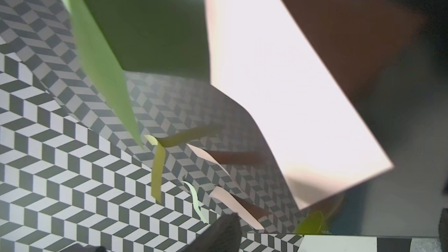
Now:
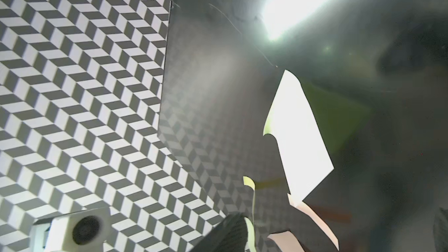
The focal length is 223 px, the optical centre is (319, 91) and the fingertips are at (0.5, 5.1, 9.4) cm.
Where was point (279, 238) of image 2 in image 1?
[220, 196]
